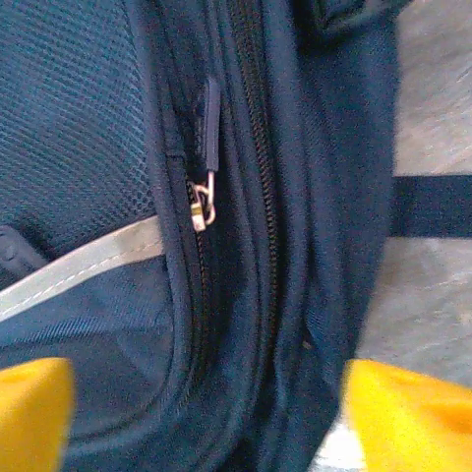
(1) From the fingertips, how would one move along the gripper's axes to arrive at the dark strap at (442,206), in inches? A rough figure will do. Number only. Positive means right and down and forward.
Solution: (3, -1, 3)
